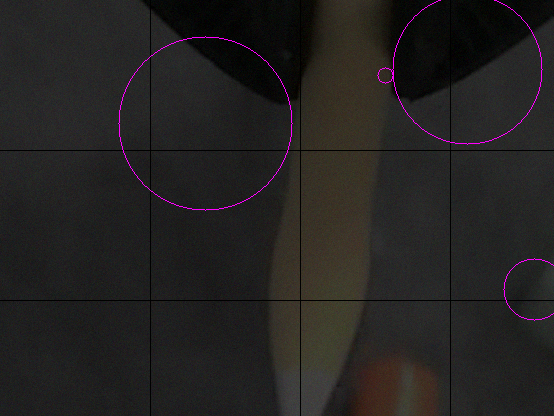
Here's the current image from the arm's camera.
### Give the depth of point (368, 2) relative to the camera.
around 12.2cm

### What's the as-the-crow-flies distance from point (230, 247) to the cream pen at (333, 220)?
around 2.0cm

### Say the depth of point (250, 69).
around 12.0cm

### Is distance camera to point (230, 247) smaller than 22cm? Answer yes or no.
yes

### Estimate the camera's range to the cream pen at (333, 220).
around 11.2cm

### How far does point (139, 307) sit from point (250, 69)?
around 3.4cm

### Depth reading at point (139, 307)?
around 12.2cm

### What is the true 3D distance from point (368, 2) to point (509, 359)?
around 4.9cm

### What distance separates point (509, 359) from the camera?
around 11.9cm

